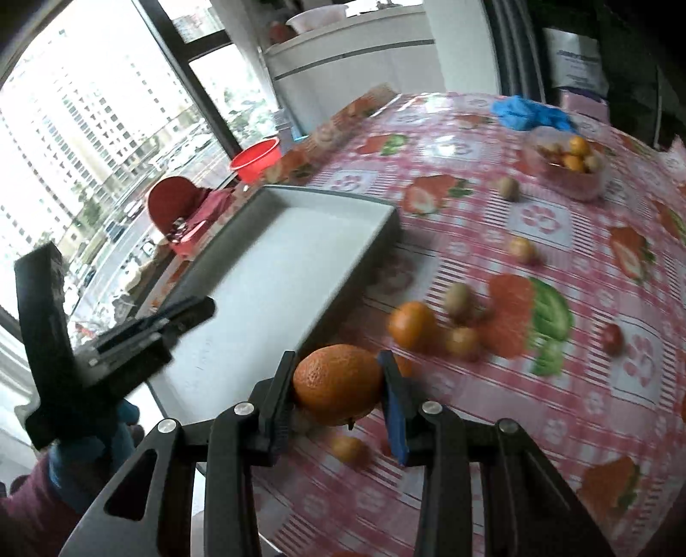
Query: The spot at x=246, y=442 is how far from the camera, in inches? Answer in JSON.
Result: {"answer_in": 2.5}
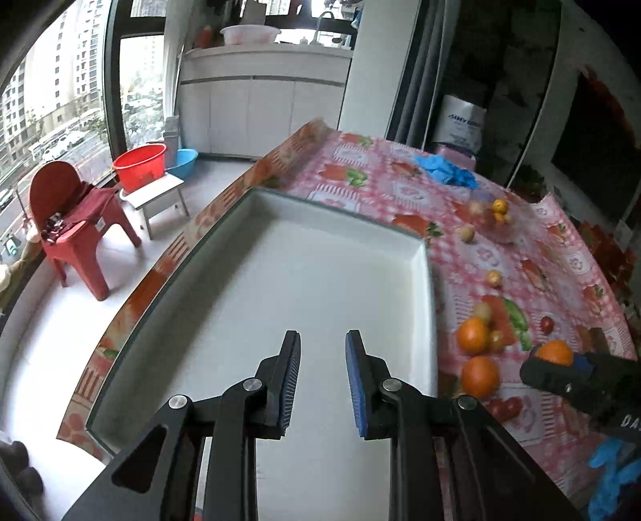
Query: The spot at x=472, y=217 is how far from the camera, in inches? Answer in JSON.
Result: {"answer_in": 14.5}
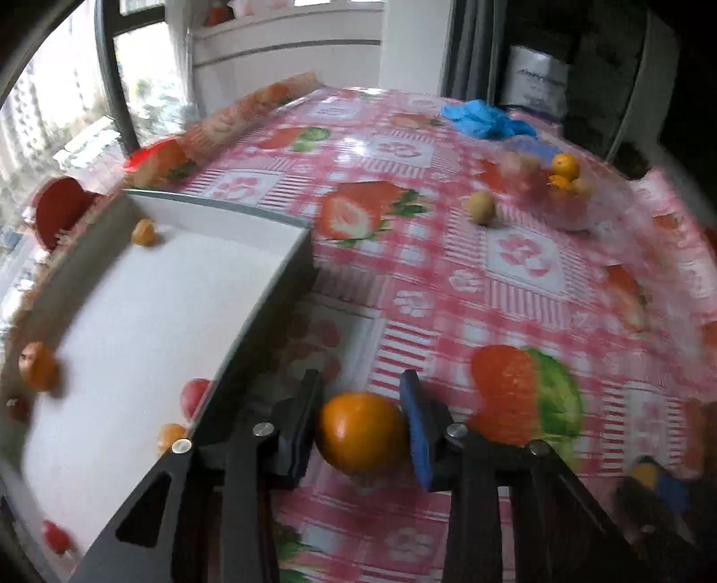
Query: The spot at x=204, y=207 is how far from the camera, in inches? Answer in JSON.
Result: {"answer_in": 6.2}
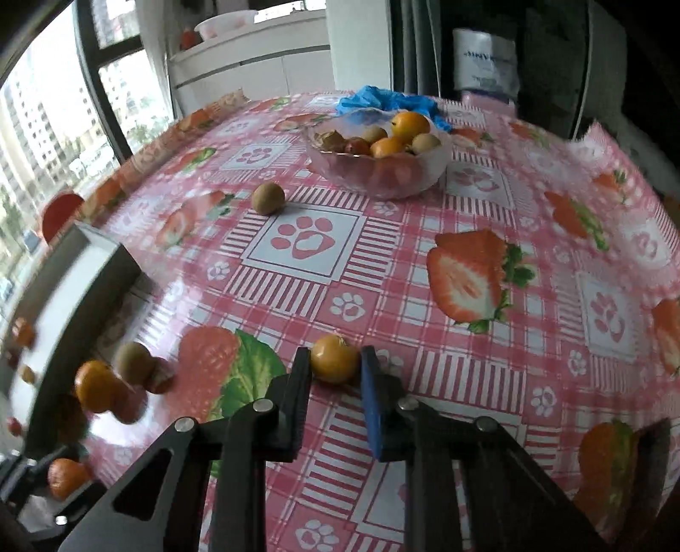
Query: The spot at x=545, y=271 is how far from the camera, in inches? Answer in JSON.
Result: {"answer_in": 5.8}
